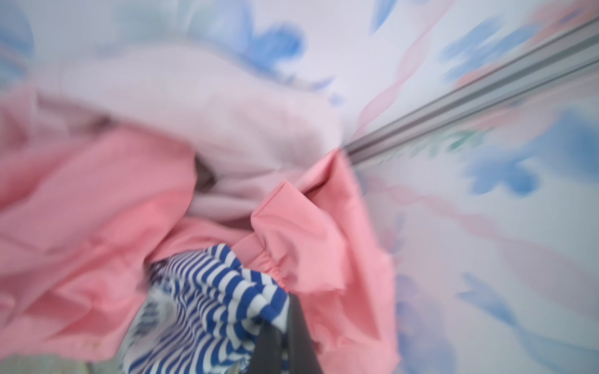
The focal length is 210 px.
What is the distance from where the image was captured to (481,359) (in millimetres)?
248

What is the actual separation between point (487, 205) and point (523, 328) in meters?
0.126

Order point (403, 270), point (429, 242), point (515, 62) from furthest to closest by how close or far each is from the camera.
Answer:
point (403, 270)
point (429, 242)
point (515, 62)

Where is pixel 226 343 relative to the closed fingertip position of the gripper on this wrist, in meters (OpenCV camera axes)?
(-0.027, 0.021, 0.007)

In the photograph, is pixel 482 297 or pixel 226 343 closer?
pixel 226 343

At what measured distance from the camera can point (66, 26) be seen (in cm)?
18.9

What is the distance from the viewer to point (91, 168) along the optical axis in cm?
16.4

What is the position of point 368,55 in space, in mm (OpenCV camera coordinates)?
(90, -132, 226)

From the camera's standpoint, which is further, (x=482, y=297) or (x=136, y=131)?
(x=482, y=297)

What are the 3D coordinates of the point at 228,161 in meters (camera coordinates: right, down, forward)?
(-0.063, -0.025, 0.232)

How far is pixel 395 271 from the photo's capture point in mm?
335

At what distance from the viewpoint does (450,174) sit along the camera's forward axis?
29.5 centimetres

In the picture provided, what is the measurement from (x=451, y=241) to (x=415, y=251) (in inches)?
1.93

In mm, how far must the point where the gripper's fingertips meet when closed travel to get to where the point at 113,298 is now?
142

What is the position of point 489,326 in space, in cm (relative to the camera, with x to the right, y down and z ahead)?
(24.1, 15.4, 24.6)

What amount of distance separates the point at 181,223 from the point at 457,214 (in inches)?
13.51

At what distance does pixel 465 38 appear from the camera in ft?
0.701

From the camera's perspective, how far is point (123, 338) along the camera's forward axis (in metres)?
0.163

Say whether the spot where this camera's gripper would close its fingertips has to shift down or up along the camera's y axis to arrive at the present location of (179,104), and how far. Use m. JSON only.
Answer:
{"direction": "up", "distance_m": 0.115}

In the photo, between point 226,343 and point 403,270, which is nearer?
point 226,343

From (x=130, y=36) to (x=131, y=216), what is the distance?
0.163 metres

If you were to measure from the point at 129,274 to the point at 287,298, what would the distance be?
140mm

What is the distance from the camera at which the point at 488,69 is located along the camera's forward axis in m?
0.250

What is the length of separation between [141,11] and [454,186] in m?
0.401

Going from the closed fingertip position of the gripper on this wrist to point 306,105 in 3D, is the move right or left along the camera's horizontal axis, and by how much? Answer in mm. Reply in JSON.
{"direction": "right", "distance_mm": 26}

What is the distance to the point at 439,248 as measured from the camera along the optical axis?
29.4 cm

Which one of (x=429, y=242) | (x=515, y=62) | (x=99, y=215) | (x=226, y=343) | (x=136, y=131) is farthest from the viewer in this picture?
(x=429, y=242)
